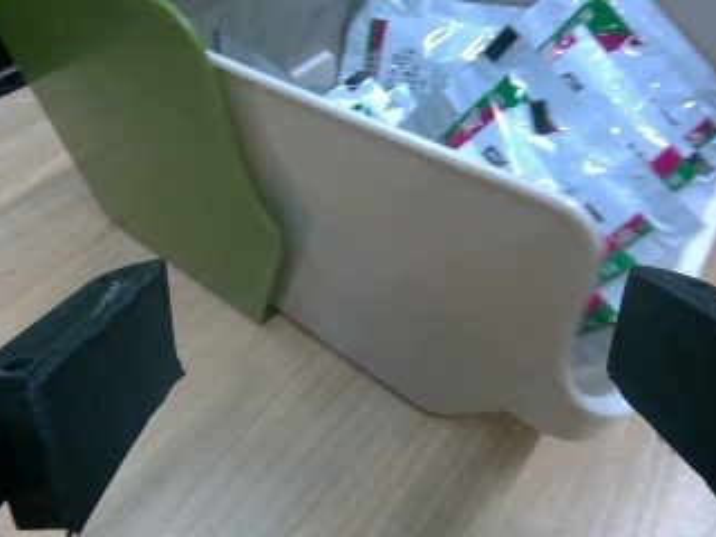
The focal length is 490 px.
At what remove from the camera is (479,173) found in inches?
3.15

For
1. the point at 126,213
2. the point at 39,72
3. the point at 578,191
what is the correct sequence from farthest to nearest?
the point at 126,213 → the point at 39,72 → the point at 578,191

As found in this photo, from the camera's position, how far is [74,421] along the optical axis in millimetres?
67

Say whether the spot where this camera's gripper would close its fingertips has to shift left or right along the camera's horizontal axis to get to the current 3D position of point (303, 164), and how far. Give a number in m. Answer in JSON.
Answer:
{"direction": "left", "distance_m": 0.021}

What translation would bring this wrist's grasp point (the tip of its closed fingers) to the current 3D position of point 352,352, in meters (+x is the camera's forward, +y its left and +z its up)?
(0.066, 0.009, -0.023)

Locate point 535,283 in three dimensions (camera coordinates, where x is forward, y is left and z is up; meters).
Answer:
(0.099, -0.036, -0.003)

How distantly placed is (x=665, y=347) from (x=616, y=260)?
7.4 centimetres

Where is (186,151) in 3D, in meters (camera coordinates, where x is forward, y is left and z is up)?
(0.144, 0.051, 0.035)

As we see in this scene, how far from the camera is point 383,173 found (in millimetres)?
106

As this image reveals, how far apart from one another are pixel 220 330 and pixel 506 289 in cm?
13.6

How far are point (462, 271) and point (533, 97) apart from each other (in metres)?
0.076

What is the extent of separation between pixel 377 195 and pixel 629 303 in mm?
56

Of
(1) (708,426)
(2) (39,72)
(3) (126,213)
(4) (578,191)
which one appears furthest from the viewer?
(3) (126,213)

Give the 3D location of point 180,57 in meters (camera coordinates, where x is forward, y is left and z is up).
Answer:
(0.114, 0.042, 0.050)

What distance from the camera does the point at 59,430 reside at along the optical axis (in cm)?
6.3

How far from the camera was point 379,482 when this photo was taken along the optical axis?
0.161 metres

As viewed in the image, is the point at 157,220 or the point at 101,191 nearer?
the point at 157,220

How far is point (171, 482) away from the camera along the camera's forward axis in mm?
164

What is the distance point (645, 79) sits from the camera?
16.0 cm

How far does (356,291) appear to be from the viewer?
5.87 inches

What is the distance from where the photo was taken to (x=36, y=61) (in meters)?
0.177

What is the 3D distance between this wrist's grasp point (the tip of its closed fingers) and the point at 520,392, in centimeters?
4.5

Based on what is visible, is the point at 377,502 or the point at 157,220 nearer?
the point at 377,502

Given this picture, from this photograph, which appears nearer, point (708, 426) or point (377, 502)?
point (708, 426)

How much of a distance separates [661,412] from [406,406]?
11.2cm

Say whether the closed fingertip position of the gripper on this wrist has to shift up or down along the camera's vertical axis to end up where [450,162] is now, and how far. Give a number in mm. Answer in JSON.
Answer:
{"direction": "up", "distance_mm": 25}
